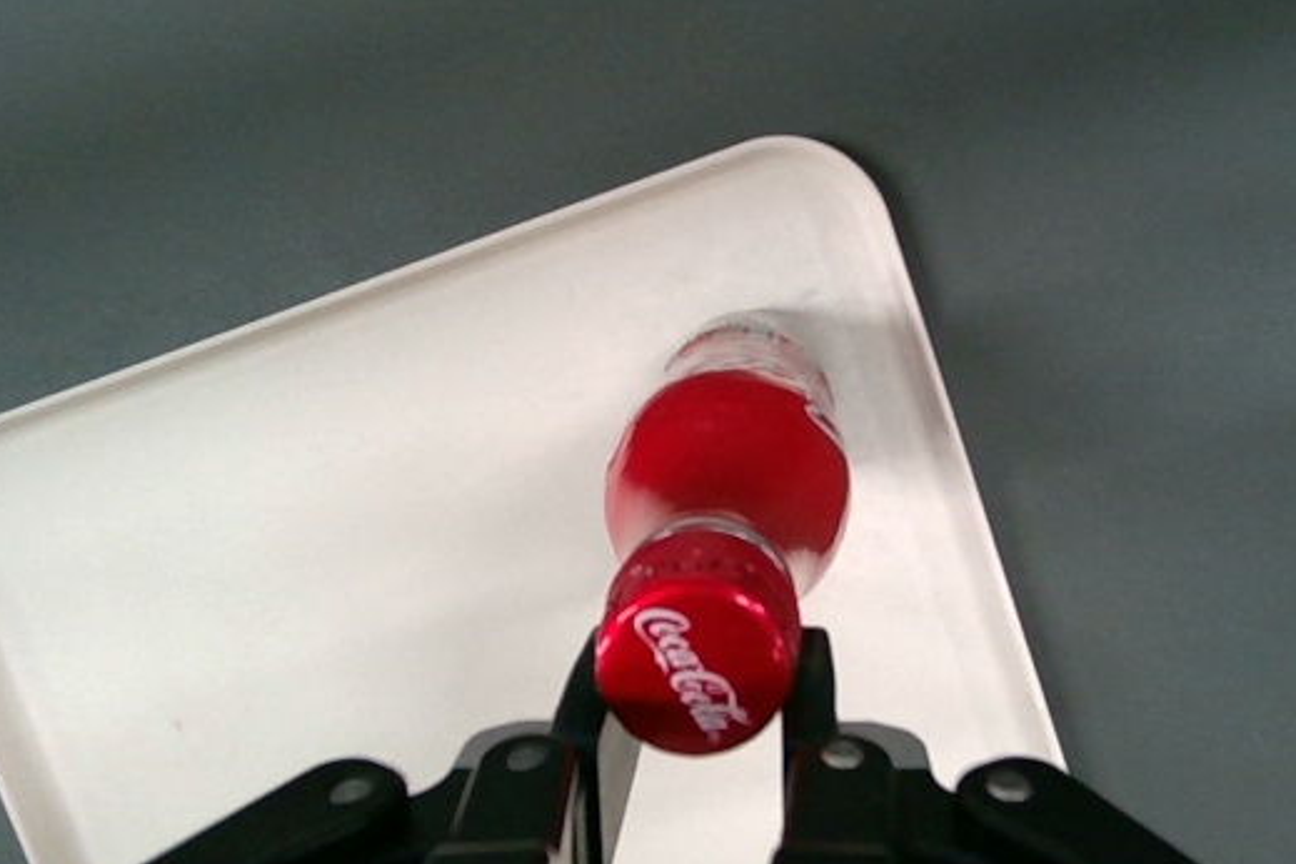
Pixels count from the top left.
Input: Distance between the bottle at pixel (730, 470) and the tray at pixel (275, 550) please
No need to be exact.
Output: 24 cm
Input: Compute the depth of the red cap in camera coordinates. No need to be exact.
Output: 12 cm
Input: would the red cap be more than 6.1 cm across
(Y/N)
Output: N
